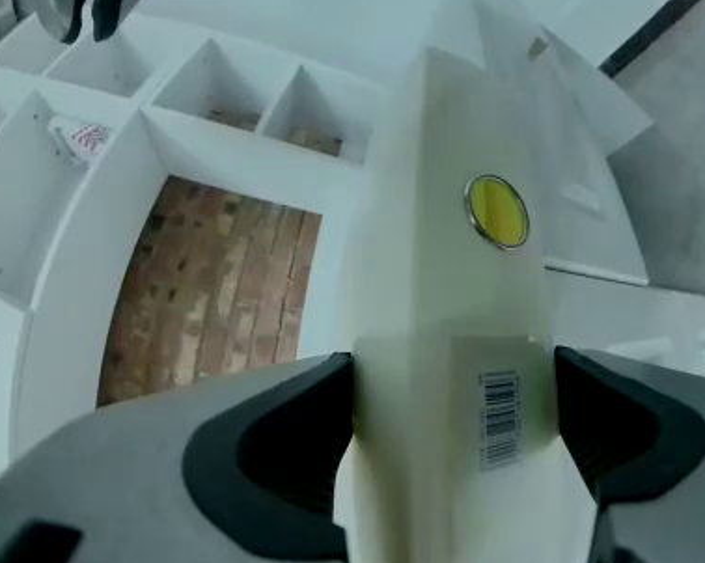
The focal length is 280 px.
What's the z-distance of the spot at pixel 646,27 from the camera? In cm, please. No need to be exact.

34

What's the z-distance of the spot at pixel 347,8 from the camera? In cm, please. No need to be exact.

60

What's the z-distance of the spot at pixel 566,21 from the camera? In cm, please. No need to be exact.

45

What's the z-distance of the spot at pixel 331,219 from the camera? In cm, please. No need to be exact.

73

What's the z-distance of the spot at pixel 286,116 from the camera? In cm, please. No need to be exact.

63

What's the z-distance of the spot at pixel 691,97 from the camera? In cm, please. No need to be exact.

31

